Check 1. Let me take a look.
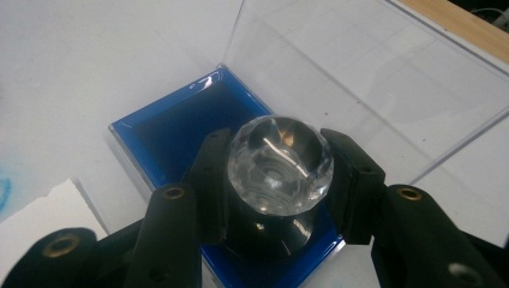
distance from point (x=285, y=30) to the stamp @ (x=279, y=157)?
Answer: About 18.8 cm, straight-line.
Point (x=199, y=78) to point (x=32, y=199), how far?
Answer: It comes to 12.0 cm.
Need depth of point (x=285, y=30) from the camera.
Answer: It's roughly 23.8 cm from the lens.
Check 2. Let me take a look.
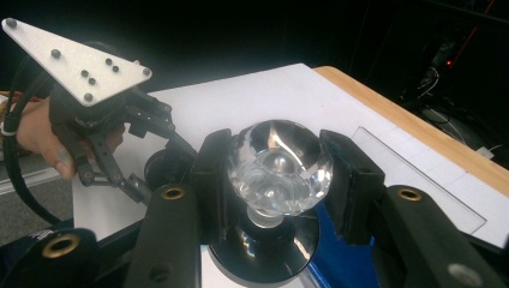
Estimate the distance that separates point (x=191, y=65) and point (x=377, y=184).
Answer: It comes to 118.9 cm.
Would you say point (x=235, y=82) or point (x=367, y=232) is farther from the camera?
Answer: Farther: point (x=235, y=82)
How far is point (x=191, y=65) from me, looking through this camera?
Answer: Its depth is about 116.2 cm.
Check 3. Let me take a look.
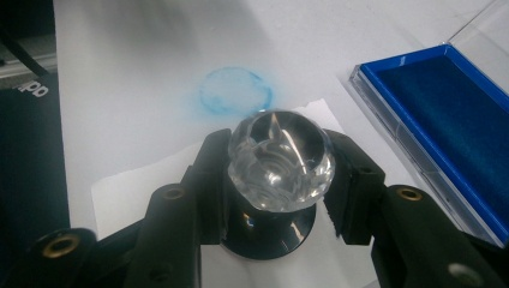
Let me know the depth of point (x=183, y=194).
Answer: Somewhere near 7.2 cm.
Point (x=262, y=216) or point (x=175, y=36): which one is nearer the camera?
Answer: Point (x=262, y=216), it seems.
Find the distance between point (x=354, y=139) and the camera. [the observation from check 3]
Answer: 16.6 cm.
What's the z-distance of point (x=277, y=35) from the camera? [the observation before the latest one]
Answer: Approximately 136.3 cm.
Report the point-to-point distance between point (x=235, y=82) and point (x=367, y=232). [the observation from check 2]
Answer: roughly 48.6 cm
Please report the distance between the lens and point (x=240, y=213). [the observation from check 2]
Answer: 9.7 cm.
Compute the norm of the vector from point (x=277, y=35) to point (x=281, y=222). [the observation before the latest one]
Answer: ~140.1 cm
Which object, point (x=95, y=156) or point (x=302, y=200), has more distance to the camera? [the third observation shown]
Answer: Point (x=95, y=156) lies farther out.
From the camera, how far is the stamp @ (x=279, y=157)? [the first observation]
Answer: Approximately 8.6 cm.
